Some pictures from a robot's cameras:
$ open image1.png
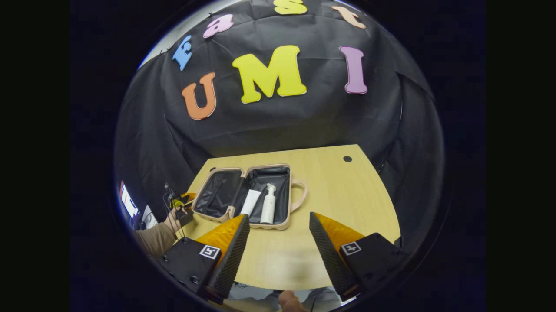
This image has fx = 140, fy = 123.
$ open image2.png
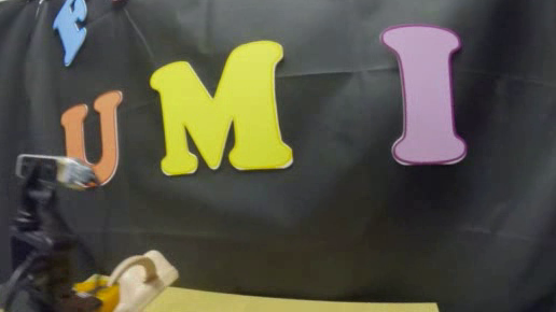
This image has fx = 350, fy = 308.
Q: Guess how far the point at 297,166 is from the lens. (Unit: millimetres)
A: 756
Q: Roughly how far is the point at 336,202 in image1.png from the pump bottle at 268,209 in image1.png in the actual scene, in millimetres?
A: 269
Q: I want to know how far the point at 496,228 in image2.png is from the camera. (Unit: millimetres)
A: 663
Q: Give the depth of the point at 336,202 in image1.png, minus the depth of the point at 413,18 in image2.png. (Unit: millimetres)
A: -136
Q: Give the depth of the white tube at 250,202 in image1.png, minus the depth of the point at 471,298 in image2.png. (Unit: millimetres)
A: -125
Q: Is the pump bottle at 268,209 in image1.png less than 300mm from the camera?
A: no
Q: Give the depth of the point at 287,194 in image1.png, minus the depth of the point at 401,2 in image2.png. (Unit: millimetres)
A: -128
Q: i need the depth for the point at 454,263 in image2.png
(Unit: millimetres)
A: 692
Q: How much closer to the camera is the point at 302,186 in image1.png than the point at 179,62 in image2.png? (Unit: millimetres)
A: 189
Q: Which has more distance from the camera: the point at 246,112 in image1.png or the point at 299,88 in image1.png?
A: point at 246,112 in image1.png
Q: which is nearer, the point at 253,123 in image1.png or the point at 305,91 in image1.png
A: point at 305,91 in image1.png
